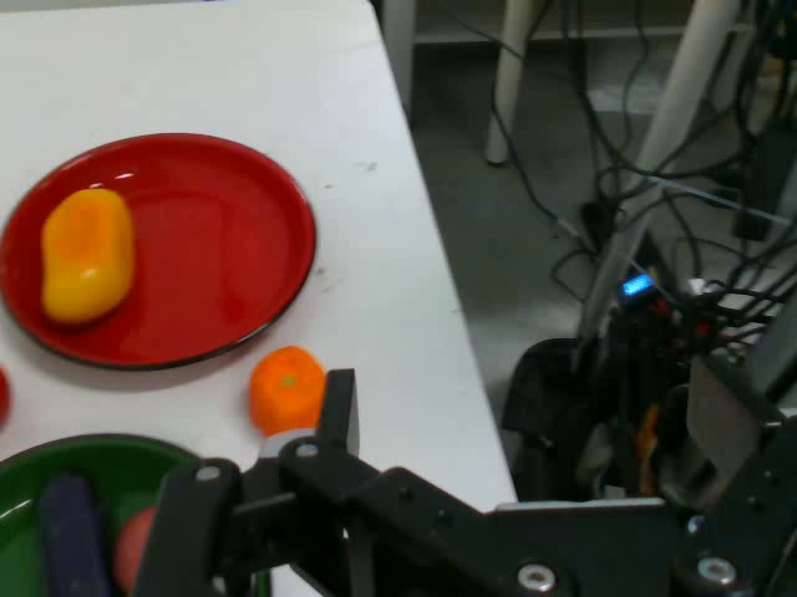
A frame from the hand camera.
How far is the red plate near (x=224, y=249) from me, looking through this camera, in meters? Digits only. 0.634
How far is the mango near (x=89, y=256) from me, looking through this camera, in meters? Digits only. 0.558
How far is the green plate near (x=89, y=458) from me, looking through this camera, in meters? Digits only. 0.493
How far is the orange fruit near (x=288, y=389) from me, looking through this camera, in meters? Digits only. 0.505
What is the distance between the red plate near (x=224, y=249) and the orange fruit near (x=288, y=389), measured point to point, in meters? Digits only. 0.180
